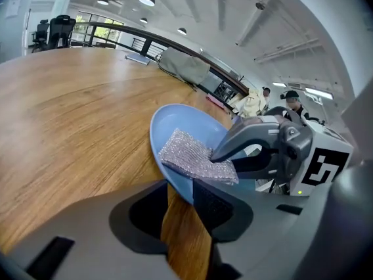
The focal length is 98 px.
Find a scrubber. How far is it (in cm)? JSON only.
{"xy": [193, 156], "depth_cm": 14.7}
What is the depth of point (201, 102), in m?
0.473
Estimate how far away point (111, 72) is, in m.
0.263
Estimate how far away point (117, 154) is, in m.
0.116
